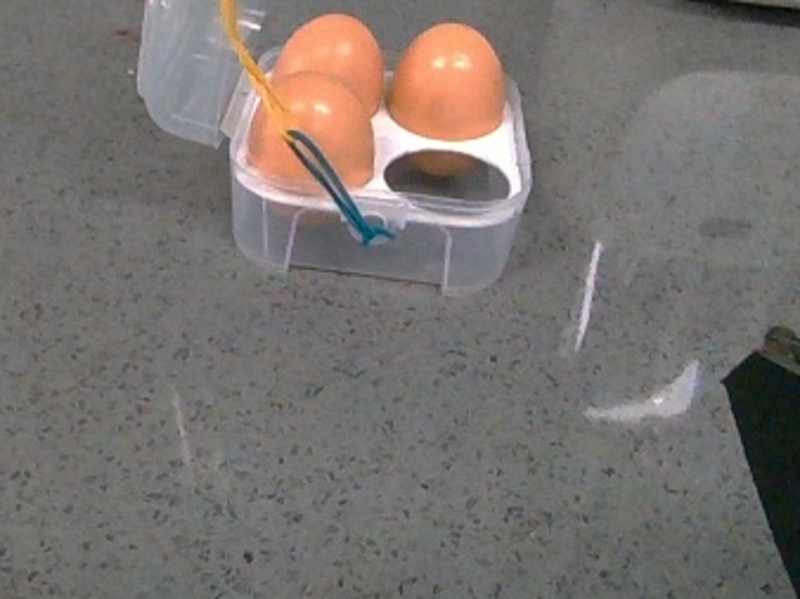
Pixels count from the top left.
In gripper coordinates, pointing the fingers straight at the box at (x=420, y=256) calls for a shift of 2 inches right and 4 inches down.
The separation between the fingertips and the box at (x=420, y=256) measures 8 inches.
